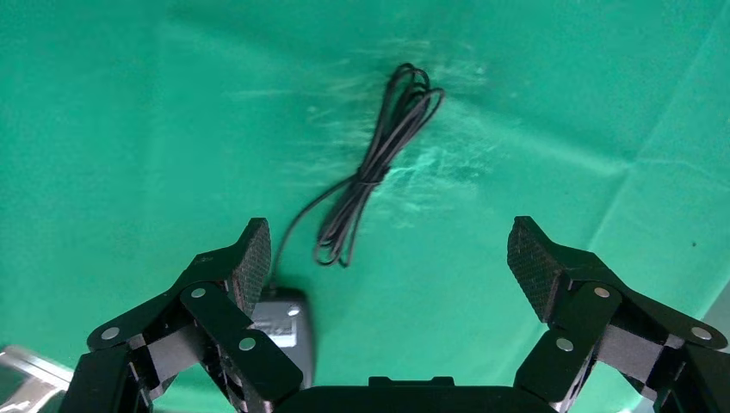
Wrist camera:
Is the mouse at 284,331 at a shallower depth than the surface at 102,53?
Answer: Nope
